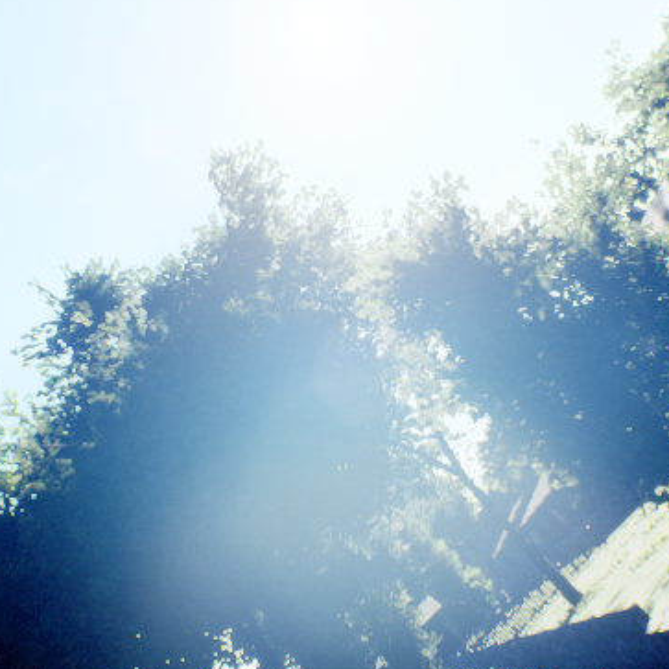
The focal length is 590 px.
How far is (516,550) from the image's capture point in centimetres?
6261

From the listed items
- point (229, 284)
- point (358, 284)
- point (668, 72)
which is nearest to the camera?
point (358, 284)

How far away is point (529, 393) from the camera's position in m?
8.34

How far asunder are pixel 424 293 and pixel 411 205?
1851 millimetres

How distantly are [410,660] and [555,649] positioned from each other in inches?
854

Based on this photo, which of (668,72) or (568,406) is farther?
(668,72)

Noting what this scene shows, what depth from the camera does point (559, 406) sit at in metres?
7.95

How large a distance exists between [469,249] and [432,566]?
6298 cm

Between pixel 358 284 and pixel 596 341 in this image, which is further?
pixel 358 284

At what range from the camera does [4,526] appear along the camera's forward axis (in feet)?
98.1

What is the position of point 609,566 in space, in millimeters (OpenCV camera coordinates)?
(12218, 10175, 26400)

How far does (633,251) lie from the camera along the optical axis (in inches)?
322

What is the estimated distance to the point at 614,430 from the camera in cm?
752

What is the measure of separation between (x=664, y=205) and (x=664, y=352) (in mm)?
30570

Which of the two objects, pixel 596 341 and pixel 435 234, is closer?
pixel 596 341

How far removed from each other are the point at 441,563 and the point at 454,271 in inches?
2430

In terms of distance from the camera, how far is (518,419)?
844cm

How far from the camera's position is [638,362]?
26.7ft

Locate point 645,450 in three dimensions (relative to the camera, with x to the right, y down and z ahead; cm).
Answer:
(402, 147, 754)

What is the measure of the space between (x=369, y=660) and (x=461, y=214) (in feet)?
66.0

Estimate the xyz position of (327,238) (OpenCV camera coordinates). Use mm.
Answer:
(-388, -5956, 35567)

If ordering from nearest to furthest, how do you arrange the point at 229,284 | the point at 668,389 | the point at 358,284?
1. the point at 668,389
2. the point at 358,284
3. the point at 229,284

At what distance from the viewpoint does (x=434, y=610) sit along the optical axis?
53474 millimetres
